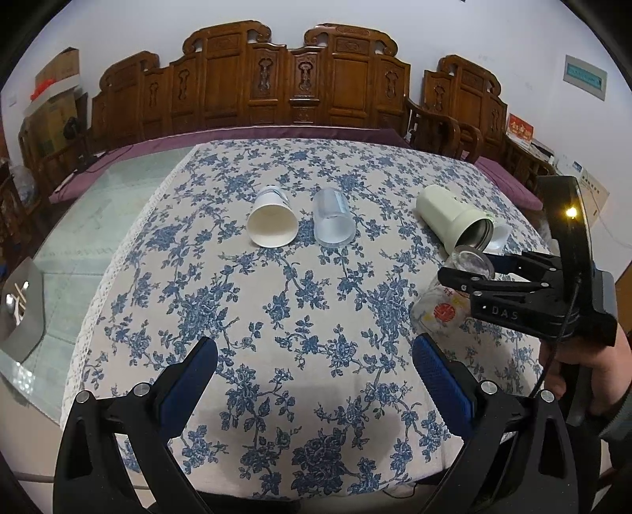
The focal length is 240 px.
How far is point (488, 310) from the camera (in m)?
0.137
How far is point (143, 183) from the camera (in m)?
0.481
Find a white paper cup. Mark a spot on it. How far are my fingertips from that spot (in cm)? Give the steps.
Where the fingertips would meet: pixel (315, 332), depth ≈ 13.1 cm
White paper cup: pixel (273, 223), depth ≈ 32.3 cm
Forward = object depth - fingertip depth = 32.3 - 13.1 = 19.2 cm
Right of the fingertips ≈ -5.8 cm
Down from the fingertips ≈ -9.5 cm
Straight-line distance = sqrt(forward^2 + right^2 + down^2) = sqrt(19.2^2 + (-5.8)^2 + (-9.5)^2) = 22.2 cm
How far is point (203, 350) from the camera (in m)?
0.099
